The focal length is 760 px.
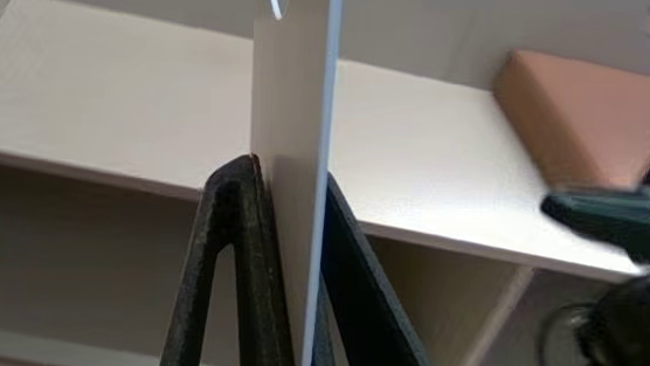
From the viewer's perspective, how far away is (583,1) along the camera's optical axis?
1328 millimetres

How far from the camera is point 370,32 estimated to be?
4.346ft

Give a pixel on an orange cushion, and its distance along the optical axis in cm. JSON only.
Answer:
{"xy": [619, 125], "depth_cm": 119.9}

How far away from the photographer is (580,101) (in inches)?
48.59

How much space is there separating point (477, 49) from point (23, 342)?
87.3 centimetres

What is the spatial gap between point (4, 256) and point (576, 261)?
830mm

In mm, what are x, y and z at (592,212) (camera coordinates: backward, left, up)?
(-378, -120, -14)

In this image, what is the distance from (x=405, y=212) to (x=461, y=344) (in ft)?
0.831

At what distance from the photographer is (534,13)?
1333mm

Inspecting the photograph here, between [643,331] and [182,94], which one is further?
[182,94]

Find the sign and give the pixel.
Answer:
(303, 78)

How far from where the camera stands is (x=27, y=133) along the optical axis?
35.67 inches

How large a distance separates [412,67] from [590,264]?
48.4 cm

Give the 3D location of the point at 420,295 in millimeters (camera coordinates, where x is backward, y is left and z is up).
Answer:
(-1280, -146, -181)

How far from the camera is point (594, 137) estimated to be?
114.5 centimetres

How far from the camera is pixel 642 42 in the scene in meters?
1.378

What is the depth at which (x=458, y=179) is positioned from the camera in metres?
1.117
